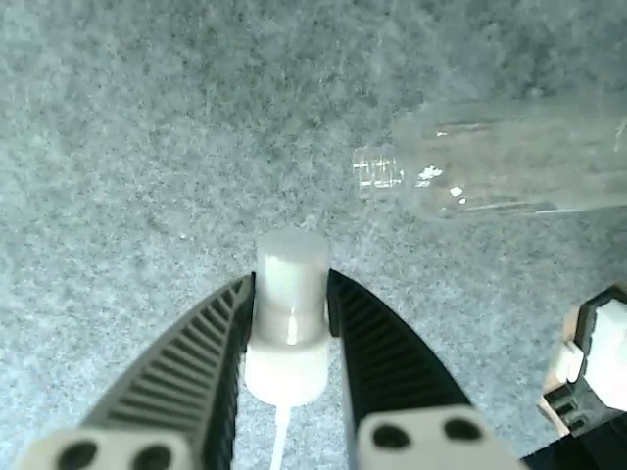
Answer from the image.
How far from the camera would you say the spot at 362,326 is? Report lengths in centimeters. 11.1
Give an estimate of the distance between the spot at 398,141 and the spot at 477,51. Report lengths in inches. 1.7
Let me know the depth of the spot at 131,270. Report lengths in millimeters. 190
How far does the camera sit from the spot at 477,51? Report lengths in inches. 6.5
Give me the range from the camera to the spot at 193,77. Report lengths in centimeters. 15.8
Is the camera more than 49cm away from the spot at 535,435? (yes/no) no
